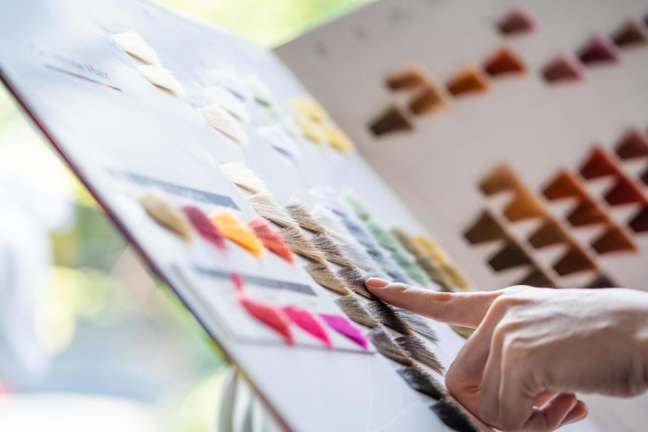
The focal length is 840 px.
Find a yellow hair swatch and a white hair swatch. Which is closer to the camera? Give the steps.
Yellow hair swatch: pixel (237, 230), depth ≈ 40.8 cm
White hair swatch: pixel (136, 47), depth ≈ 47.3 cm
Depths: 40.8 < 47.3
Answer: yellow hair swatch
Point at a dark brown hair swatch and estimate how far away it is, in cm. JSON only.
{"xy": [420, 352], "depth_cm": 45.8}
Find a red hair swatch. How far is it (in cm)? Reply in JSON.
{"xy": [264, 312], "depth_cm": 38.1}
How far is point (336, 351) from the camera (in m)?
0.41
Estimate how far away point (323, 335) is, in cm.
40.8
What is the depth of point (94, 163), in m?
0.36
